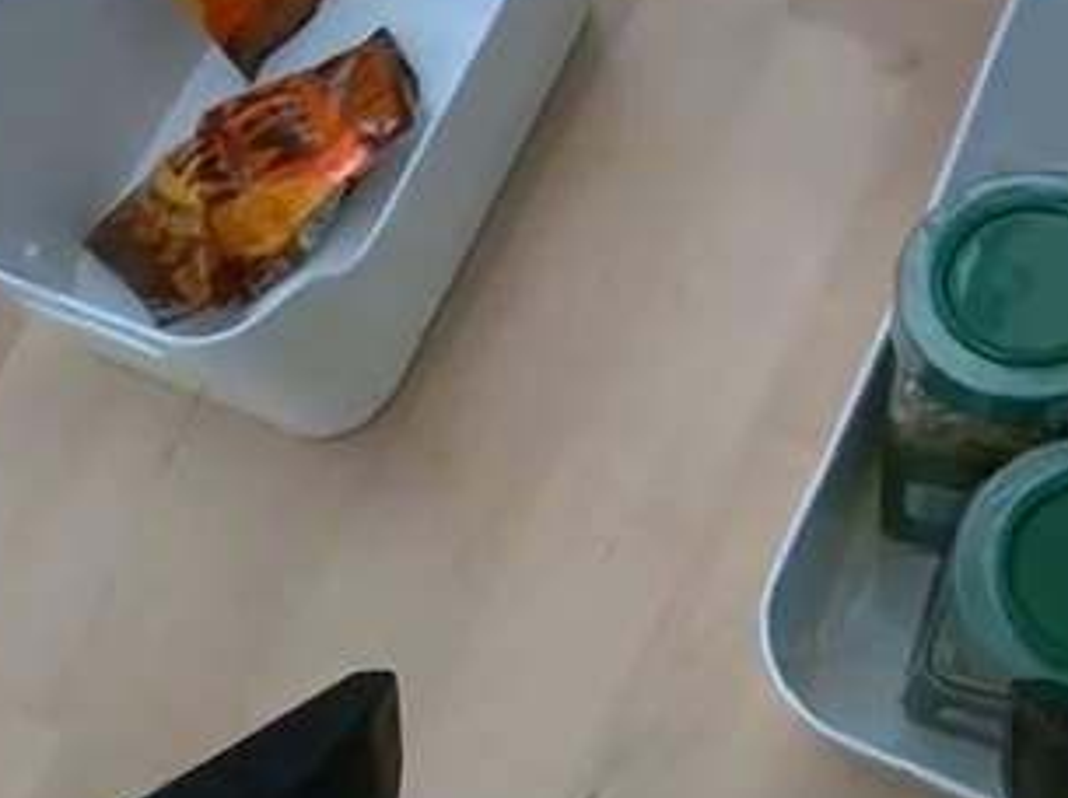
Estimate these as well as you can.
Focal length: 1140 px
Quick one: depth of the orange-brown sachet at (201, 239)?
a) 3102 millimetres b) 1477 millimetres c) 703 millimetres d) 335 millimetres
d)
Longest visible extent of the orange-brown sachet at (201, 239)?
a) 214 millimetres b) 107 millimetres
b)
